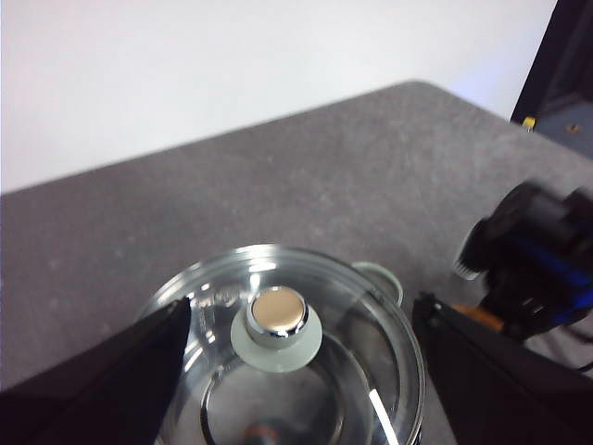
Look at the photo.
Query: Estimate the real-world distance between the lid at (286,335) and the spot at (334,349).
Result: 0.157 m
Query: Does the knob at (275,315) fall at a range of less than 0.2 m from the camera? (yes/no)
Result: No
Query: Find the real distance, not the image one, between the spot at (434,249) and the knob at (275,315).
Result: 0.414 m
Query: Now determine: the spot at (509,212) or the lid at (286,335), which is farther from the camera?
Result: The spot at (509,212)
